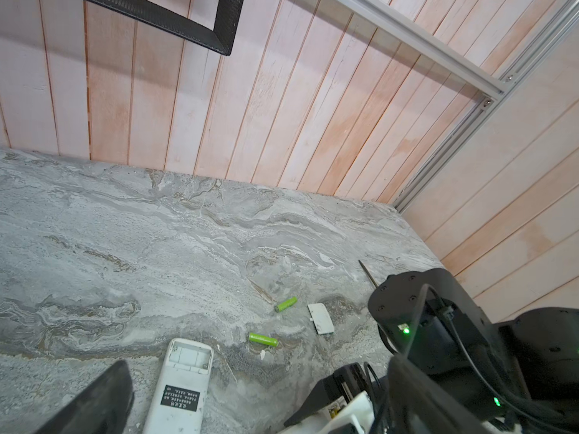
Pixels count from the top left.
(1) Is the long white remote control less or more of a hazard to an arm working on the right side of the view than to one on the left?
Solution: Less.
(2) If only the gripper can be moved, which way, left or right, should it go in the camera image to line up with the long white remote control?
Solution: Left.
